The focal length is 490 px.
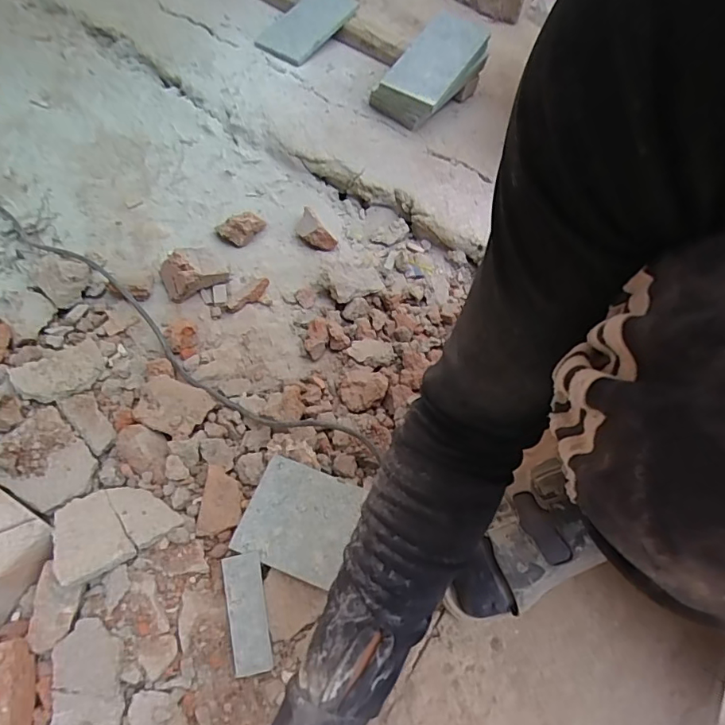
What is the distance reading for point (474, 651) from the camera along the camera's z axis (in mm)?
427

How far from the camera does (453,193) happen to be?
78.7 cm

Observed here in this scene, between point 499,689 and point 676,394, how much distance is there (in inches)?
15.46

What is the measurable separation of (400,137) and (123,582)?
29.17 inches

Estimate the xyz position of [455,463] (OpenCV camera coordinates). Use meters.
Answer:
(0.058, 0.063, 0.310)

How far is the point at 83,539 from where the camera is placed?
452 millimetres

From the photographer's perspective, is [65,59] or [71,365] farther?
[65,59]

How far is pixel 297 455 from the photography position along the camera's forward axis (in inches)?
21.00

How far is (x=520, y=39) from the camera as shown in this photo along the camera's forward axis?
111.9 cm

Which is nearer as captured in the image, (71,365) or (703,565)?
(703,565)

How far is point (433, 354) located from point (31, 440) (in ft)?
1.560

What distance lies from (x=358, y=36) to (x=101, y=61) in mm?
483

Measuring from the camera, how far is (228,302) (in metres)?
0.661

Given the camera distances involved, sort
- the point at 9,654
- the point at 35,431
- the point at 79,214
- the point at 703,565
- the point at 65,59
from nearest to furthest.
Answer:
the point at 703,565
the point at 9,654
the point at 35,431
the point at 79,214
the point at 65,59

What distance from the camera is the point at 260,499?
497mm

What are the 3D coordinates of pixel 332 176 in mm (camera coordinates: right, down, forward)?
(-48, -299, 797)

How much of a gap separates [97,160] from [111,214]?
0.375 feet

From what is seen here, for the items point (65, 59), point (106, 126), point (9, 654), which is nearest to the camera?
point (9, 654)

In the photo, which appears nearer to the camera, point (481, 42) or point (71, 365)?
point (71, 365)

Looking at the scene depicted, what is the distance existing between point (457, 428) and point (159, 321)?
1.586 feet

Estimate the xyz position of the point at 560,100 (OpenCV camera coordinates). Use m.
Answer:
(0.069, -0.091, 0.171)

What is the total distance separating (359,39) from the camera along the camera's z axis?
945mm

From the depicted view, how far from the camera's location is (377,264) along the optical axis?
75.1cm
